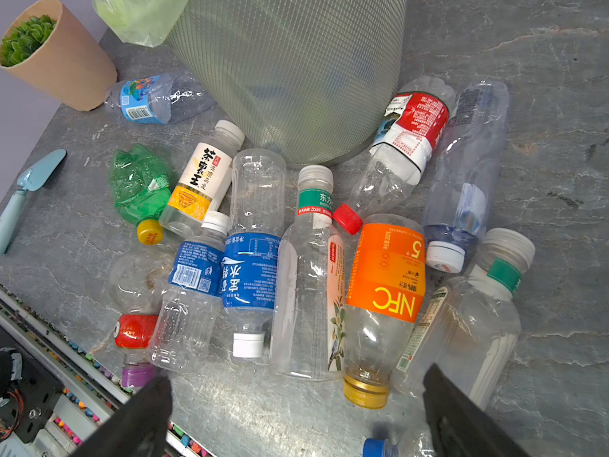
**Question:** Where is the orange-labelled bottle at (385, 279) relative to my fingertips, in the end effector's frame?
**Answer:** Right 8.1 cm; down 7.4 cm; forward 15.3 cm

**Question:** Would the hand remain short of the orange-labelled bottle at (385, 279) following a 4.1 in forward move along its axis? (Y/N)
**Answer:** Y

